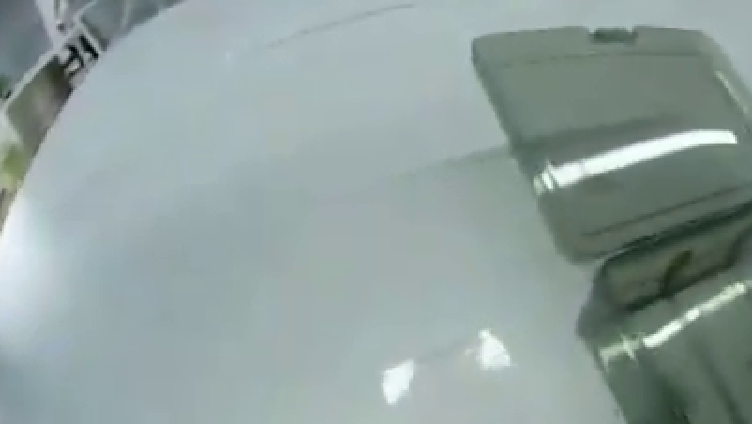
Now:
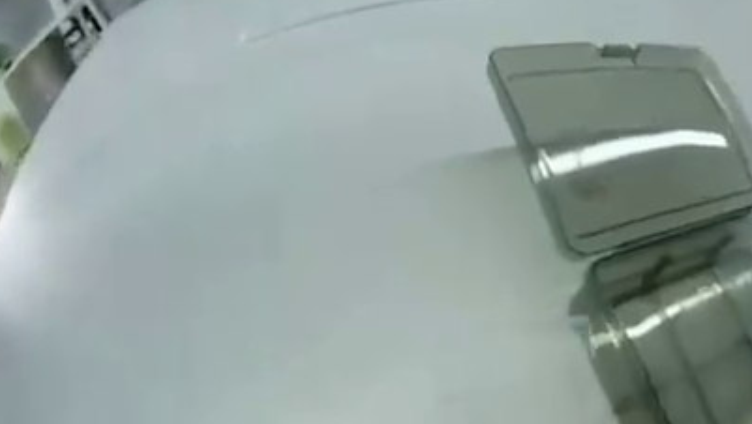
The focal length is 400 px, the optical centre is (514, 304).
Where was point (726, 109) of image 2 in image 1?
[736, 95]
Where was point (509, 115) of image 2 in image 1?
[498, 108]
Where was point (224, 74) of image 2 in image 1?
[212, 96]
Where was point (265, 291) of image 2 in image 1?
[247, 316]
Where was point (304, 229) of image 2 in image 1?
[288, 248]
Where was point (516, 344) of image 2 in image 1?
[519, 363]
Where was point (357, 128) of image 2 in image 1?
[343, 140]
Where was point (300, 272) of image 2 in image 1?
[284, 294]
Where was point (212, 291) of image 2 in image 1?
[196, 317]
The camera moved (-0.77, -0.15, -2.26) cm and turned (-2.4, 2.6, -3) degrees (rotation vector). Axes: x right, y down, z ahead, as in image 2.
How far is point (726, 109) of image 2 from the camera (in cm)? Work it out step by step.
Match in image 1: (736, 95)
Lens distortion: too large to triangulate
Estimated depth ≈ 22.0 cm
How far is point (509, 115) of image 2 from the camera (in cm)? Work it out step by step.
Match in image 1: (498, 108)
Lens distortion: too large to triangulate
Estimated depth ≈ 17.7 cm
